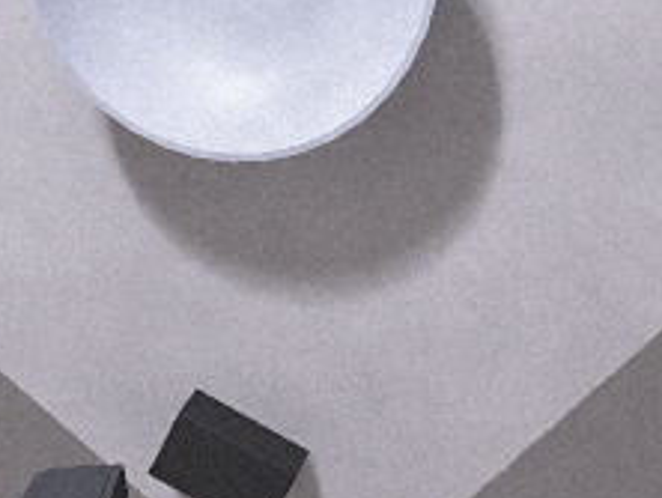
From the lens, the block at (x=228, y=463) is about 17 inches away.
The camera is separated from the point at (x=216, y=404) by 18 inches.
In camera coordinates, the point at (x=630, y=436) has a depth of 43 inches.
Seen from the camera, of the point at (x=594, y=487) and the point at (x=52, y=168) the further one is the point at (x=594, y=487).
